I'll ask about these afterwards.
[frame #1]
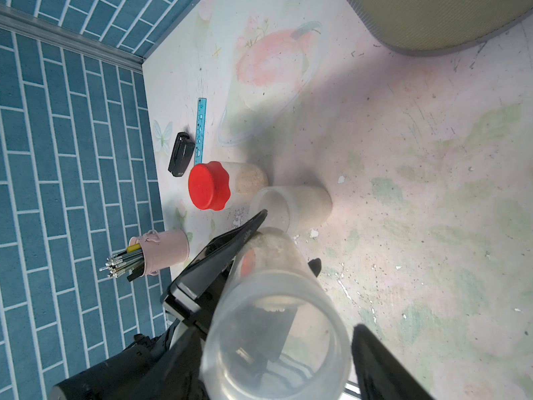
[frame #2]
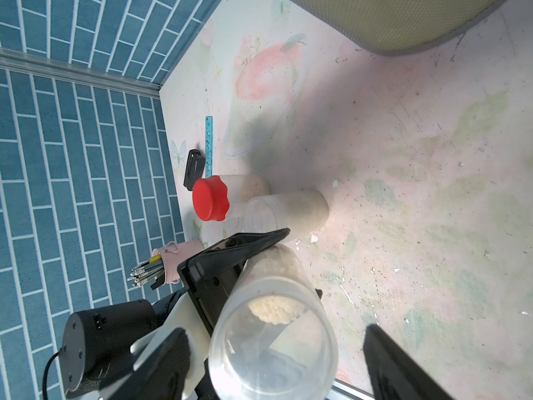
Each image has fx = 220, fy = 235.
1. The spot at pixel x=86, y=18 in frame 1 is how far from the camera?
55.4 cm
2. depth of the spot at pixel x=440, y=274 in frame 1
26.9 cm
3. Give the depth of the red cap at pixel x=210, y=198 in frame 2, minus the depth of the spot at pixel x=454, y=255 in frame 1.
9.4 cm
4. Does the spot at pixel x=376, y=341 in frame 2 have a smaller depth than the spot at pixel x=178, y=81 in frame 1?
Yes
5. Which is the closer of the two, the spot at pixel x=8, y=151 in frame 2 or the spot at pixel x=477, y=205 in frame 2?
The spot at pixel x=477, y=205 in frame 2
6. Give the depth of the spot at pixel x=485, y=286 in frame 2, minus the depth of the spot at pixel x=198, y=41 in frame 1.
-29.7 cm
